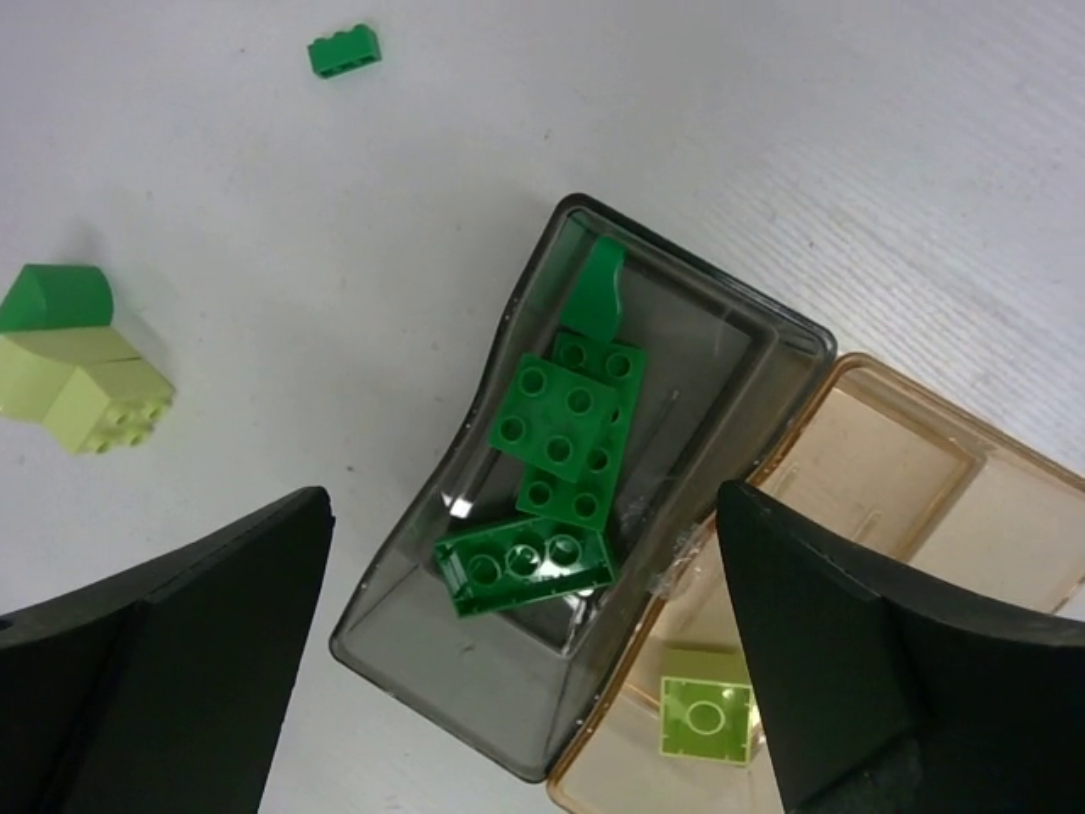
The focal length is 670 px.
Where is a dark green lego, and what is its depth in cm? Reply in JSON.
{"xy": [502, 567], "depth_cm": 25.0}
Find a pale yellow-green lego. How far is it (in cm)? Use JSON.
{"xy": [111, 406], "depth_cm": 25.3}
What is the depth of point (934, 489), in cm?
22.6
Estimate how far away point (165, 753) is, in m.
0.086
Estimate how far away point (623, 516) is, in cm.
24.9
